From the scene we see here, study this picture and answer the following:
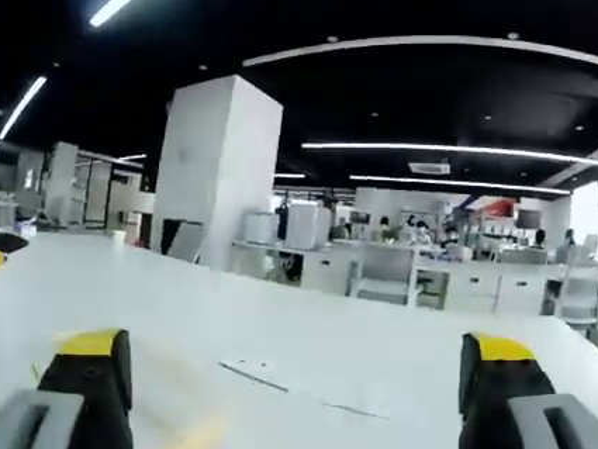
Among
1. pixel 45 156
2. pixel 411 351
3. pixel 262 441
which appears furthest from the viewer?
pixel 45 156

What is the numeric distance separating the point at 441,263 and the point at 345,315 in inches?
78.50

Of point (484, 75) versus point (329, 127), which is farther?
point (329, 127)

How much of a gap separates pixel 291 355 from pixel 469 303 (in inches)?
76.63

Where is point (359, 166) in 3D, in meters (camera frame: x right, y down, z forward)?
(1.074, -1.014, 5.115)

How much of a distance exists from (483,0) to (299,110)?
3.14m

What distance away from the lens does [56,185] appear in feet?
14.64

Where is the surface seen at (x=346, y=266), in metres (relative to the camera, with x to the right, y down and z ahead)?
(0.386, 0.343, 2.365)

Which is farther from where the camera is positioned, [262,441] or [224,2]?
[224,2]

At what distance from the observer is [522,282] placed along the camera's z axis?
1.72m

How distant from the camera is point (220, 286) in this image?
0.92 m

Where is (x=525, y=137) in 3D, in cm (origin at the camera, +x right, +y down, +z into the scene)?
(359.0, -131.4, 353.3)

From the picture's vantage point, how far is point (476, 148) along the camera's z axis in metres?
4.33

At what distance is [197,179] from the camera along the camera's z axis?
10.286ft

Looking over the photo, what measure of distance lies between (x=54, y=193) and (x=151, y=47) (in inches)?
156.44

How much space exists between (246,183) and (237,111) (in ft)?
2.79

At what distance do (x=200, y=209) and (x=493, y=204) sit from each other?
5311 mm

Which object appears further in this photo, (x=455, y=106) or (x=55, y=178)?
(x=55, y=178)

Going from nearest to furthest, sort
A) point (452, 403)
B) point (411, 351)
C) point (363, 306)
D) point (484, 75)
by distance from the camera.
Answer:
point (452, 403) < point (411, 351) < point (363, 306) < point (484, 75)

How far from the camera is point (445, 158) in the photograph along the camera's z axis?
4.83 meters

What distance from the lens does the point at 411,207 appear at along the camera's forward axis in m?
4.91

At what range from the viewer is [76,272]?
717 mm

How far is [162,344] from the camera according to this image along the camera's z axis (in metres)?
0.44
